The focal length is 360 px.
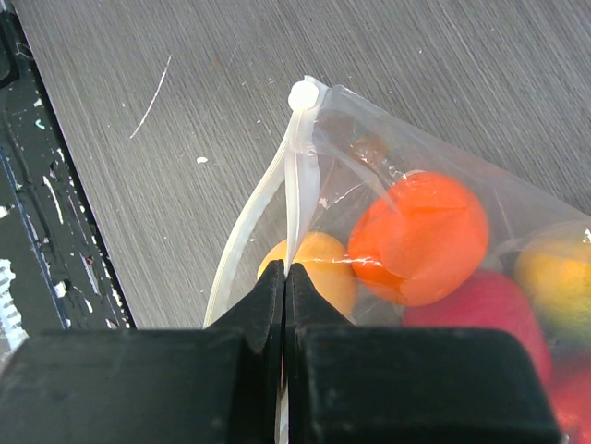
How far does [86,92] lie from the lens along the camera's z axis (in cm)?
33.0

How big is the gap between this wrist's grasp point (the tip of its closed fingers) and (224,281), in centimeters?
15.3

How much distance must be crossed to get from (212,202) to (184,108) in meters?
0.084

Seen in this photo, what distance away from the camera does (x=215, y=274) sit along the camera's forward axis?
297mm

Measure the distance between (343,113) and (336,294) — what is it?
0.142 meters

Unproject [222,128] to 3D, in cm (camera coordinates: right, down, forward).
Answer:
(-5.6, -8.1, 29.8)

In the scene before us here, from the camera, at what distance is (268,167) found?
0.289 metres

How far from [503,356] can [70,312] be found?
372mm

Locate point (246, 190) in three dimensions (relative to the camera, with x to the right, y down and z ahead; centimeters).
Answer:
(-3.6, -2.9, 29.3)

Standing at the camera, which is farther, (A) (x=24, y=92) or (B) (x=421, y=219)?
(A) (x=24, y=92)

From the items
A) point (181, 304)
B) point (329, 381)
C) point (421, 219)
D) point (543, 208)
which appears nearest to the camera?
point (329, 381)

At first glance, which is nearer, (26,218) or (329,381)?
(329,381)

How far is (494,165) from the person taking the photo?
0.825 feet

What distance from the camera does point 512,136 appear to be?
25.0cm

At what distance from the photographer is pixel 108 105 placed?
12.75 inches

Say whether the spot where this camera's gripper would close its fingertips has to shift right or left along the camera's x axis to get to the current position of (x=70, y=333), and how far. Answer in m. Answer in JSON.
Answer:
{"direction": "left", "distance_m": 0.019}

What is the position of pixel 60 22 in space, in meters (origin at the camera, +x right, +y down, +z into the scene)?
(-0.217, -0.191, 0.338)

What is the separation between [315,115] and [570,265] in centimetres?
20.1

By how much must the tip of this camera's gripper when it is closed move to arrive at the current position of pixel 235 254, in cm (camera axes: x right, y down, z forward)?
(-4.2, 0.5, 14.2)

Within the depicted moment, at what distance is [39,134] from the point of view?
339 mm

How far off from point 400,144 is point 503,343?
248 mm

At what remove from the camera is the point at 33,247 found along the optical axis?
13.21 inches

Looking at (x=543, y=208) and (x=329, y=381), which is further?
(x=543, y=208)

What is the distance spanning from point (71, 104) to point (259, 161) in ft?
0.634

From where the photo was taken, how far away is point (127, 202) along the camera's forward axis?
0.317 metres

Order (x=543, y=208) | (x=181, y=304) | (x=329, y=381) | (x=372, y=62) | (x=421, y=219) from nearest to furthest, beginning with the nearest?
(x=329, y=381), (x=421, y=219), (x=543, y=208), (x=372, y=62), (x=181, y=304)

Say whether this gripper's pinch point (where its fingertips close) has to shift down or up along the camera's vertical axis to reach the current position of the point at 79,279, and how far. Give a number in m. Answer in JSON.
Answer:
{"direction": "down", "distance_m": 0.031}
